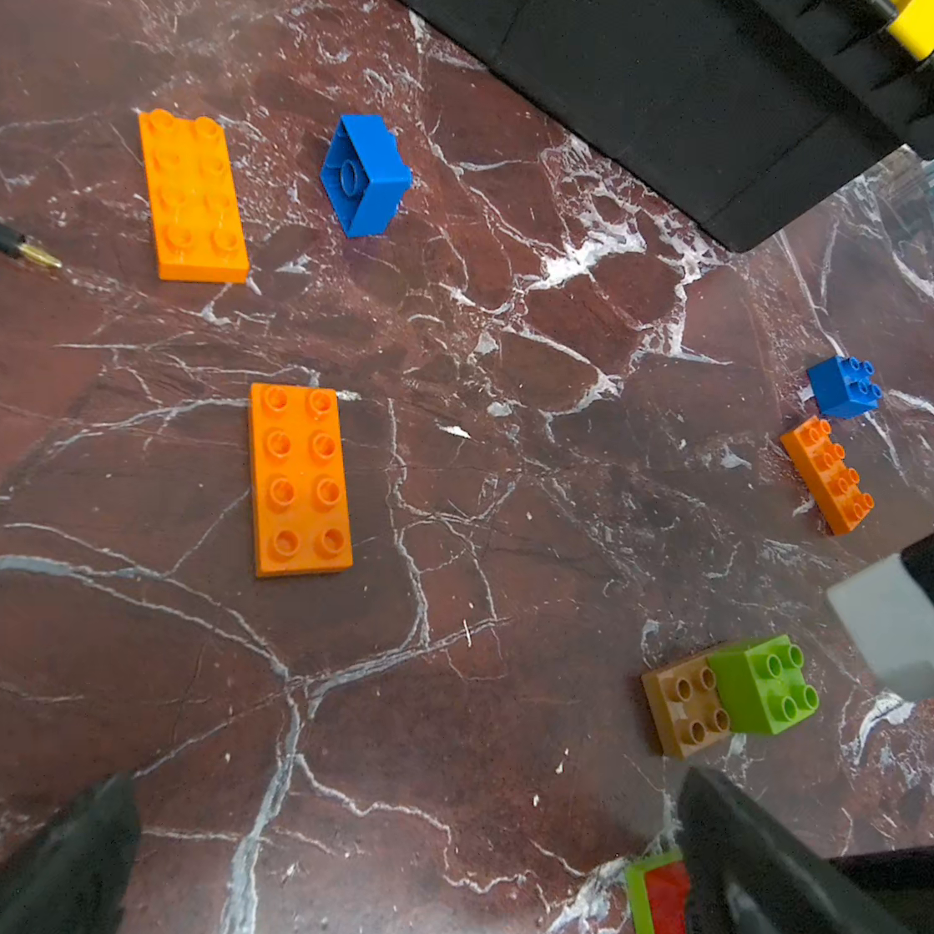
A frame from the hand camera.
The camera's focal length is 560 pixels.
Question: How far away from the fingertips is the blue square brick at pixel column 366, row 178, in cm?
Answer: 21.9 centimeters

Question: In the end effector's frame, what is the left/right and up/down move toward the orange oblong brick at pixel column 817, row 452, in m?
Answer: Right by 0.249 meters, down by 0.052 meters

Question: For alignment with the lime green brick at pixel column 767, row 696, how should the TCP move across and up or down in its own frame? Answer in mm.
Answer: Right by 150 millimeters, down by 93 millimeters

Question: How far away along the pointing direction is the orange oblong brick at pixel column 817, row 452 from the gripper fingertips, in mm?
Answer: 246 millimeters

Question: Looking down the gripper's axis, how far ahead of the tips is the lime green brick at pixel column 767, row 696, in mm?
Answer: 107 millimeters

